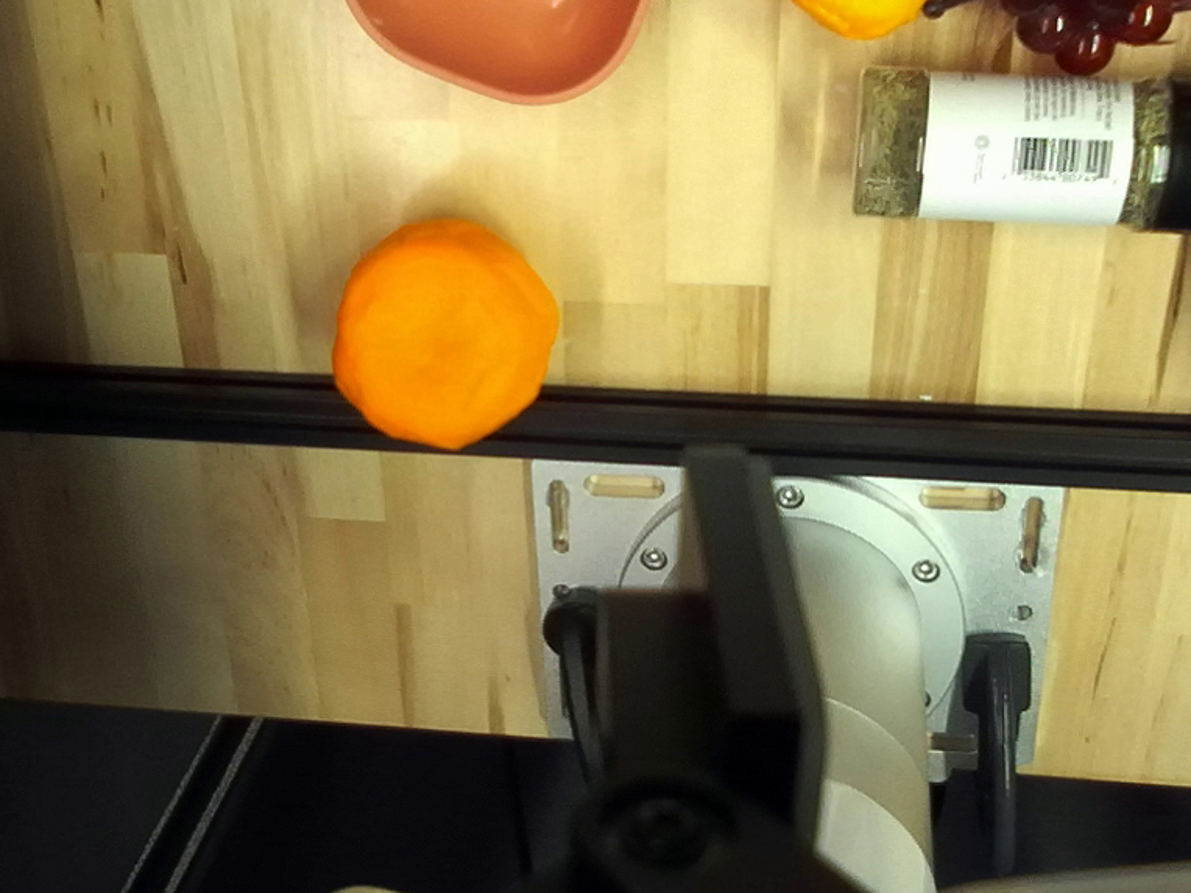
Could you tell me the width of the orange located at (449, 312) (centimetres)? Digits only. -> 7.0
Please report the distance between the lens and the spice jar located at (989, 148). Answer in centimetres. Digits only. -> 47.3
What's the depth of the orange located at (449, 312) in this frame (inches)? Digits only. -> 20.4
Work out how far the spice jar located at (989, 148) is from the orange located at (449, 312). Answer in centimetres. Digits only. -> 16.8
